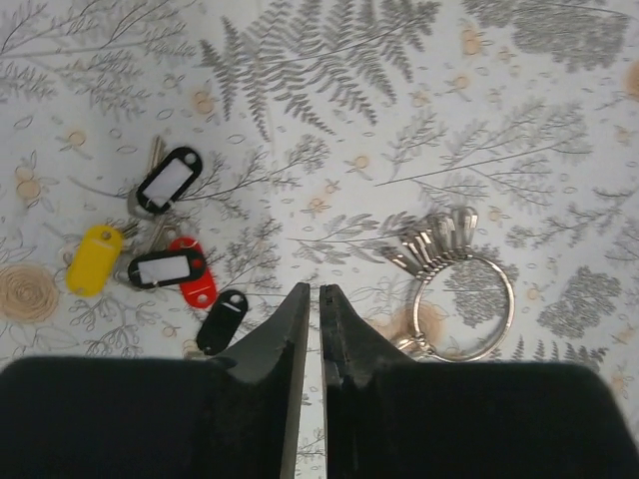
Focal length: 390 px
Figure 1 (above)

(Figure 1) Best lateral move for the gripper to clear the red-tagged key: right.
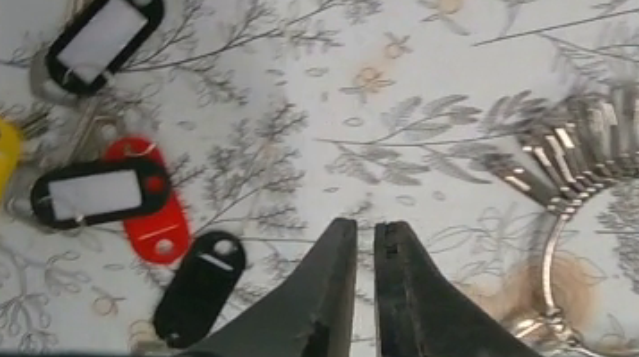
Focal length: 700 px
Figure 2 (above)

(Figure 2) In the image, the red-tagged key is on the left.
